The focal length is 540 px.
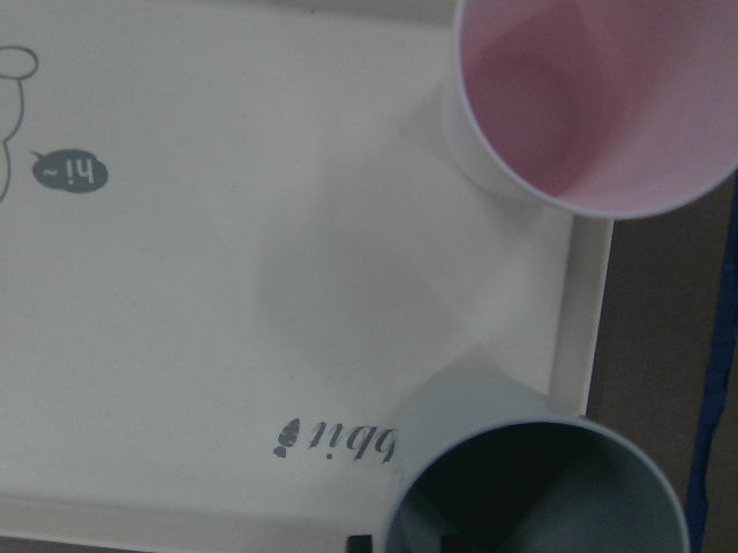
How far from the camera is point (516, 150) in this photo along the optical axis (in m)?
0.22

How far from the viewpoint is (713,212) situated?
0.738 feet

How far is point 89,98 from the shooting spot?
0.22 metres

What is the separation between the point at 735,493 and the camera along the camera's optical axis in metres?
0.24

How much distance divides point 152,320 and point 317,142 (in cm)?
10.2

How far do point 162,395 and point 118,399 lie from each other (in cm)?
1.9

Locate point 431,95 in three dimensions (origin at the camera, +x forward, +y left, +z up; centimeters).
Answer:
(21.9, -2.5, 7.6)

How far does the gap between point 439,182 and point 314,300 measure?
72mm

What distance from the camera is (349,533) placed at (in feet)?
0.77

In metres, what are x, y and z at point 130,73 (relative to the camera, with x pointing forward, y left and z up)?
(0.217, 0.097, 0.084)

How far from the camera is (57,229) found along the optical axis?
0.22m

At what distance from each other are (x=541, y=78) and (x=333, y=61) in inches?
3.32

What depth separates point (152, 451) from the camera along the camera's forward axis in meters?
0.23

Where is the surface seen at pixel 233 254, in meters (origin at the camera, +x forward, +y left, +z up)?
(0.224, 0.057, 0.011)

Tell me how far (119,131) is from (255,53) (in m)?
0.06

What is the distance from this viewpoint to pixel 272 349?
22.7 centimetres

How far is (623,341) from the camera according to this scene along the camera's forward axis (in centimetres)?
23.0

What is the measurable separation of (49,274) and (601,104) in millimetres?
234
